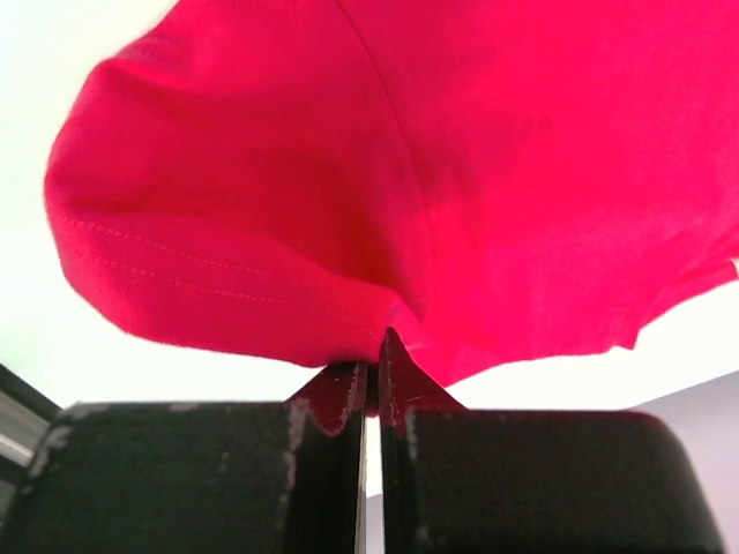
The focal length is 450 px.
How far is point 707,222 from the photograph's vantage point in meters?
0.240

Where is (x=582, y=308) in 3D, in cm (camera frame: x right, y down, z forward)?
(12.2, 1.6, 26.5)

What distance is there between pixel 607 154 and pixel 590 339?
0.431 feet

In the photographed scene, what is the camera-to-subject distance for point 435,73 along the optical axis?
158 mm

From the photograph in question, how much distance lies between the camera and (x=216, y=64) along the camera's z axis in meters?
0.137

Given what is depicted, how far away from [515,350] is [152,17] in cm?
24.1

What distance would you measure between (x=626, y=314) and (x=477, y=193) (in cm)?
15.1

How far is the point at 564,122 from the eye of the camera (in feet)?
0.605

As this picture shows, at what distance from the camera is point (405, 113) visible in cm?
16.7

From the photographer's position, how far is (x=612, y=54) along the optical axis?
0.169 m

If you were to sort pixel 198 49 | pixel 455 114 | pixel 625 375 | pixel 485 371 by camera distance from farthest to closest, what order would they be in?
pixel 625 375, pixel 485 371, pixel 455 114, pixel 198 49

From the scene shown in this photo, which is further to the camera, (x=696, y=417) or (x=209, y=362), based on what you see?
(x=696, y=417)

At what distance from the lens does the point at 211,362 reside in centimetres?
23.0

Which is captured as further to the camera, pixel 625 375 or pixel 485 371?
pixel 625 375

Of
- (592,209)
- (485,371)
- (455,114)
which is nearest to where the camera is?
(455,114)

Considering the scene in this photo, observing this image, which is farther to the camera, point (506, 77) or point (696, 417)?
point (696, 417)

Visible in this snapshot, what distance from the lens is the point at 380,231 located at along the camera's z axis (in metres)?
0.191

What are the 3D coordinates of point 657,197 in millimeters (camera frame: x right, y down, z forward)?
(141, -41, 223)

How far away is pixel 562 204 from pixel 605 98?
4.8 centimetres

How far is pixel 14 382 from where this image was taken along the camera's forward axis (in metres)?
0.209

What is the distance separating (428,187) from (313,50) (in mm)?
73

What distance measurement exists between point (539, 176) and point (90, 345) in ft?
0.707

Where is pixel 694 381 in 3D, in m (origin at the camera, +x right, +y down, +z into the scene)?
(0.292, 0.092, 0.408)
